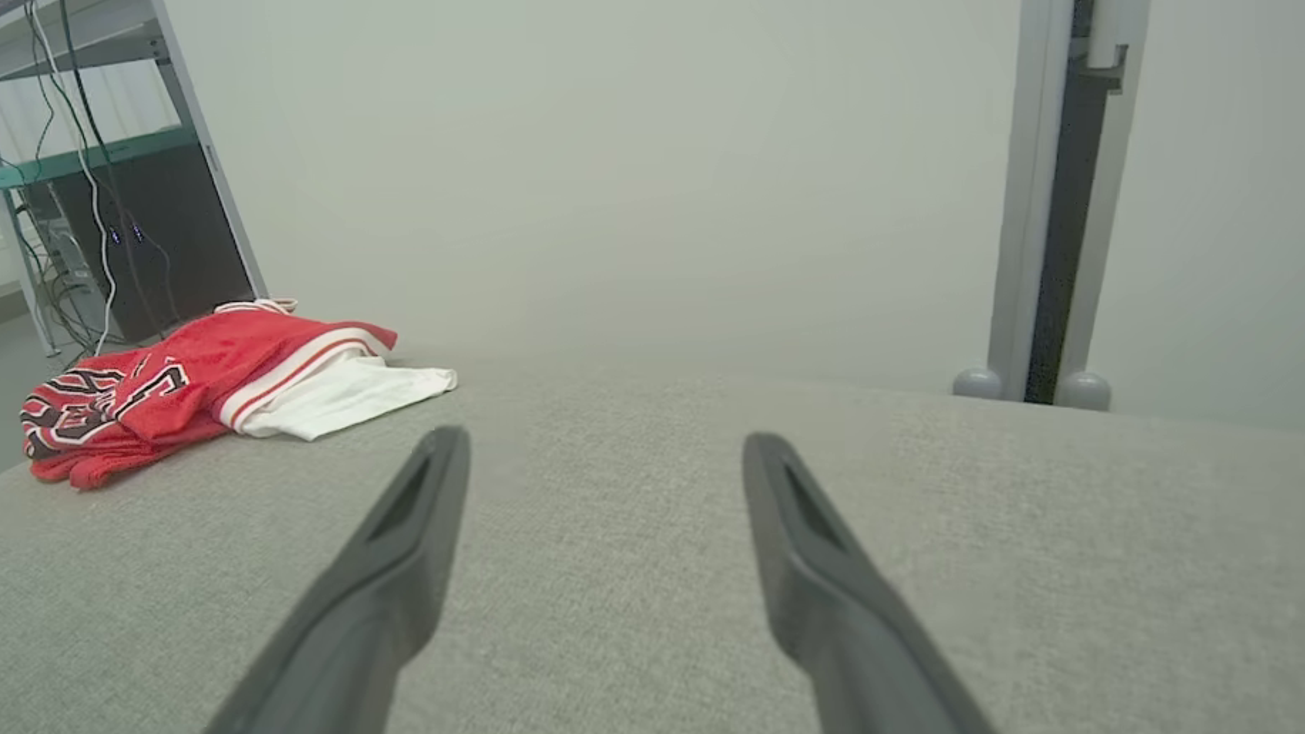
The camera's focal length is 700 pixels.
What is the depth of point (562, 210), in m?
0.76
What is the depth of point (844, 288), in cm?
65.4
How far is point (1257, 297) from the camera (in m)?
0.51
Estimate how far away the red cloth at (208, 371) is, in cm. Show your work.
Real size ≈ 19.3 cm
Edge pixels: (24, 451), (323, 323)
Apparent size = √((323 - 24)² + (451 - 323)²) = 325 px
Depth = focal length × real size / apparent size = 700 × 19.3 / 325 = 41.6 cm
